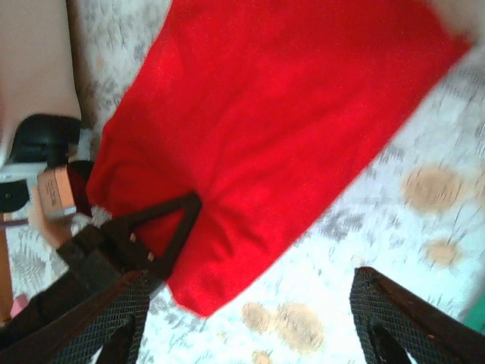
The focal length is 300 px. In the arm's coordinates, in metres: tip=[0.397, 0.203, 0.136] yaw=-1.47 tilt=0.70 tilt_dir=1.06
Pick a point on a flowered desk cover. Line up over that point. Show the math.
Flowered desk cover: at (408, 220)
Going straight down, the gripper lands at: (354, 217)
Error right in the image: about 0.032 m
Error up in the image: about 0.002 m
Image right, in the arm's axes = (cos(yaw), sin(yaw)) = (cos(-1.47), sin(-1.47)) = (0.101, -0.995)
Image up, in the arm's axes = (-sin(yaw), cos(yaw)) = (0.995, 0.101)
Move = error right * image right + error up * image up = 0.032 * (0.101, -0.995) + 0.002 * (0.995, 0.101) = (0.005, -0.032) m
Goal = tip + move = (0.397, 0.203) + (0.005, -0.032) = (0.402, 0.171) m
Length of the move = sqrt(0.005^2 + (-0.032)^2) = 0.032 m
Already lined up (within 0.02 m)? 0.032 >= 0.02, so no
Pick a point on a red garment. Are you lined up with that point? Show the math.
Red garment: at (260, 102)
Going straight down, the gripper lands at: (354, 217)
Error right in the image: about -0.063 m
Error up in the image: about 0.080 m
Image right, in the arm's axes = (cos(yaw), sin(yaw)) = (cos(-1.47), sin(-1.47)) = (0.101, -0.995)
Image up, in the arm's axes = (-sin(yaw), cos(yaw)) = (0.995, 0.101)
Move = error right * image right + error up * image up = -0.063 * (0.101, -0.995) + 0.080 * (0.995, 0.101) = (0.073, 0.071) m
Goal = tip + move = (0.397, 0.203) + (0.073, 0.071) = (0.470, 0.274) m
Length of the move = sqrt(0.073^2 + 0.071^2) = 0.102 m
Lined up (within 0.02 m)? 0.102 >= 0.02, so no
